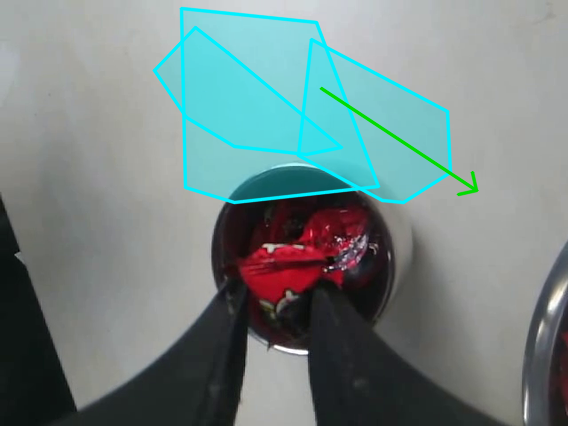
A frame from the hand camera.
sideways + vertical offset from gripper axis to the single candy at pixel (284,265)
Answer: right 0 cm and up 1 cm
